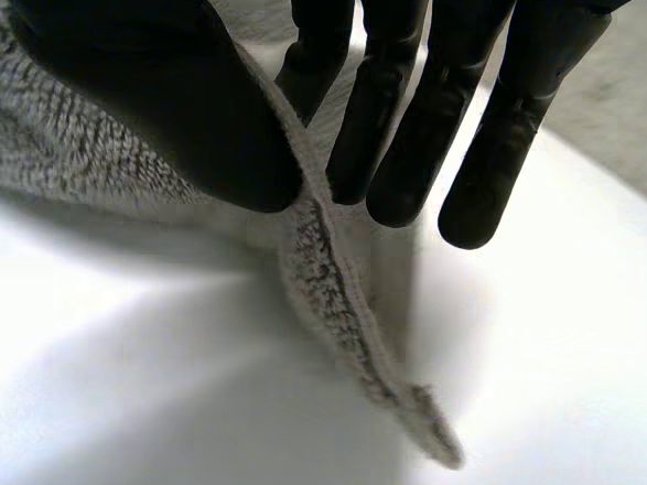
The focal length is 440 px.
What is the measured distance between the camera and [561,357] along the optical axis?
0.323 m

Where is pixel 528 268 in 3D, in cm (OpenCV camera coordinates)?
(17.8, 2.3, 37.3)

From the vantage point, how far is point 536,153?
509mm

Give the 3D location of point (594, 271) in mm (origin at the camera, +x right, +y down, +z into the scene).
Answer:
(251, 27, 396)

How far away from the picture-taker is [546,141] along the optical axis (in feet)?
1.765

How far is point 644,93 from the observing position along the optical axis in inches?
19.54

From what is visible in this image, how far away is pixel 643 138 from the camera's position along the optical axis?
0.507m

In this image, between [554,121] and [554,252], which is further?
[554,121]

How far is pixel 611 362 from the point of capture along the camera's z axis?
1.092 feet

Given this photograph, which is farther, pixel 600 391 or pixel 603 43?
pixel 603 43

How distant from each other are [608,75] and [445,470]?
0.511 metres

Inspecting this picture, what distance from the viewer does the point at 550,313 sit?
34.7 centimetres

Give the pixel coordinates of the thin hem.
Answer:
(335, 295)

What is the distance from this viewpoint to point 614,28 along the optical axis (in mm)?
502

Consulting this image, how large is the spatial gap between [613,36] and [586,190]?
192 millimetres

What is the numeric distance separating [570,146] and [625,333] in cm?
29.7

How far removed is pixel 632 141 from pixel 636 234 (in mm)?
134
